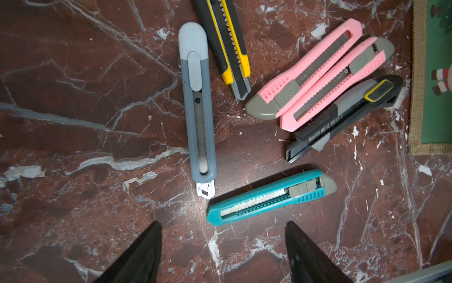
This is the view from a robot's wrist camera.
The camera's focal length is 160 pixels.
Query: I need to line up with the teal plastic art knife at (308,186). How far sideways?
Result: right 97 mm
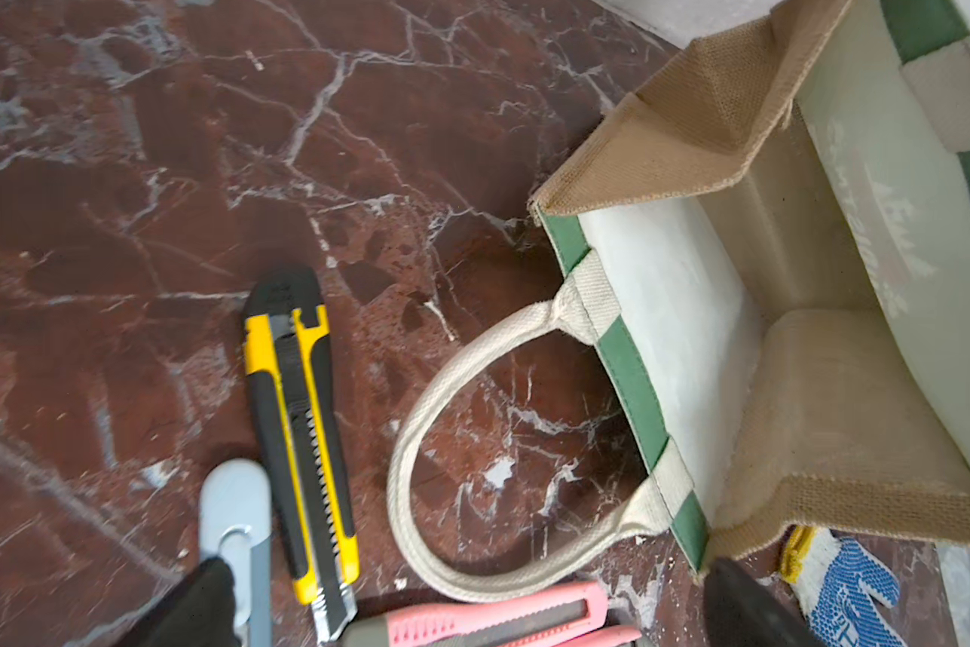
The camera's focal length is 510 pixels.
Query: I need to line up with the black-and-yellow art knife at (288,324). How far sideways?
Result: left 88 mm
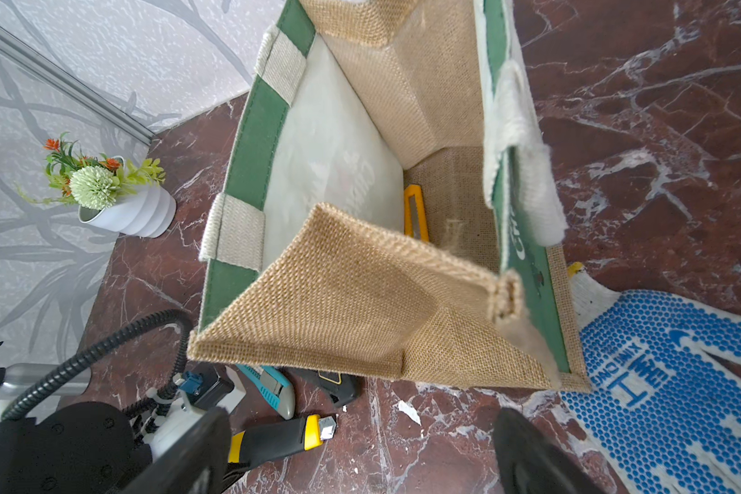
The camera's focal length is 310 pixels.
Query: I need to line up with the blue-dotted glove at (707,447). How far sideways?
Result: right 240 mm
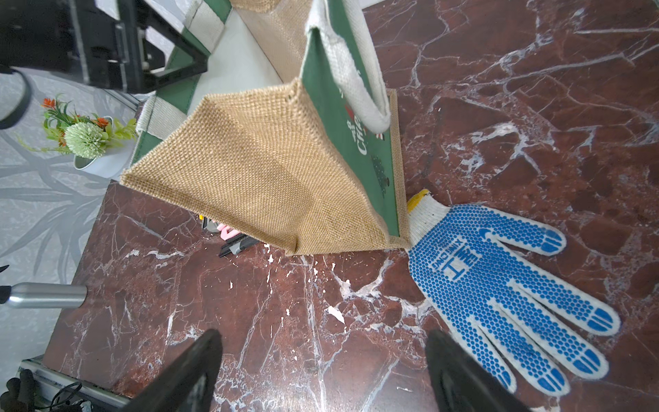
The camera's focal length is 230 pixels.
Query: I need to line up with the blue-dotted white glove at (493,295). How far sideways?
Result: right 184 mm
